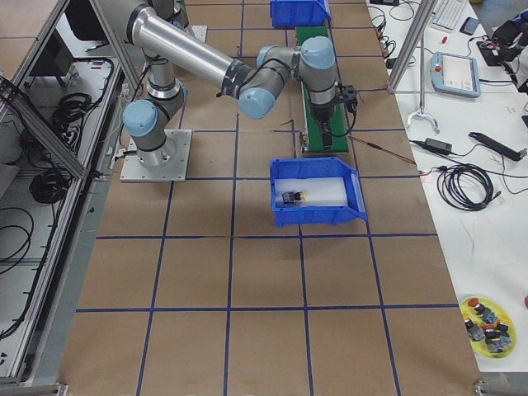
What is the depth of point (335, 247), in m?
1.037
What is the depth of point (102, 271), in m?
1.004
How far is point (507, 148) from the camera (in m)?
1.324
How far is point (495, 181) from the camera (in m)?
1.246
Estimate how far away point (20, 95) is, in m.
1.458
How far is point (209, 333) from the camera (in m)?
0.911
